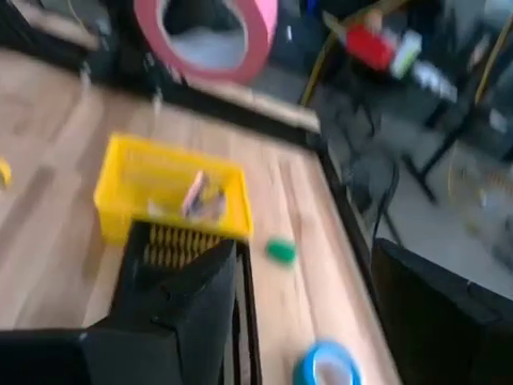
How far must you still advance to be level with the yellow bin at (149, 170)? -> 29.3 centimeters
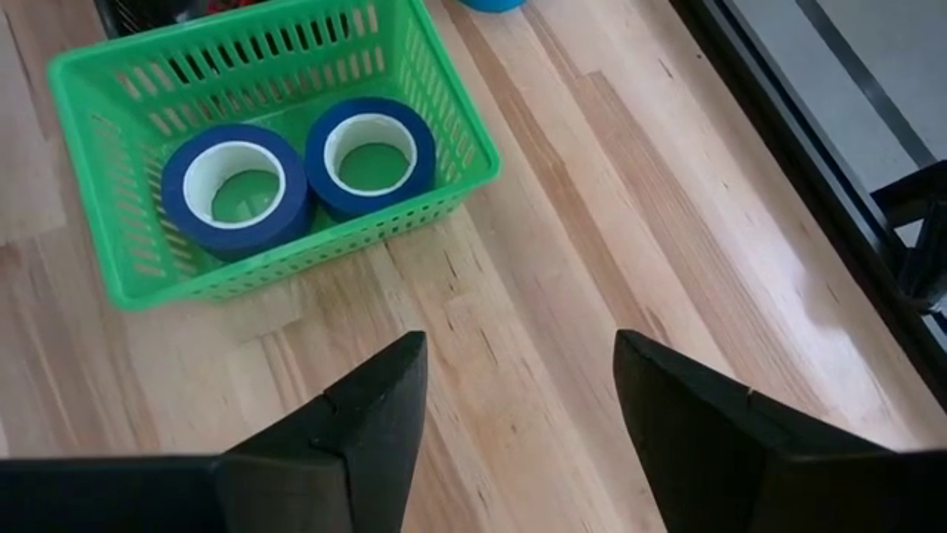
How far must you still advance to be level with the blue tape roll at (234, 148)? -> 12.9 centimeters
